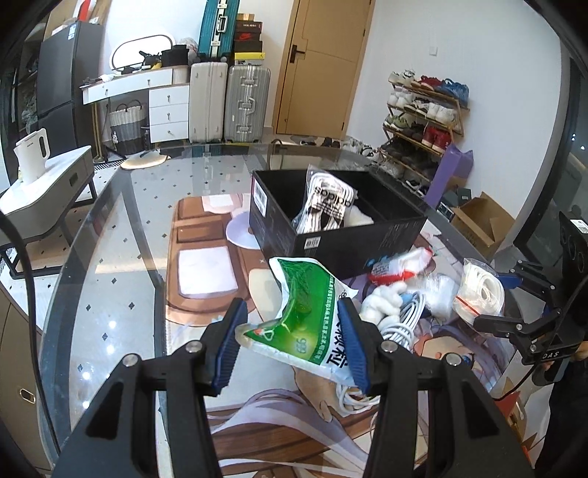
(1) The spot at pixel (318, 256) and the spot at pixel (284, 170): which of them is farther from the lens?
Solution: The spot at pixel (284, 170) is the more distant one.
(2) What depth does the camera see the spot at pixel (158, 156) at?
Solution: Its depth is about 17.8 inches.
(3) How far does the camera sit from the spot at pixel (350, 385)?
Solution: It's roughly 3.5 inches from the lens.
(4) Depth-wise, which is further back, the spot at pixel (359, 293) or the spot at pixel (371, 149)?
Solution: The spot at pixel (371, 149), by depth.
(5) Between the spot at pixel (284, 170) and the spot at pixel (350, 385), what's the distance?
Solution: Best guess: 8.9 inches.
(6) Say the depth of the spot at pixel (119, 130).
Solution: Somewhere near 52.3 inches.
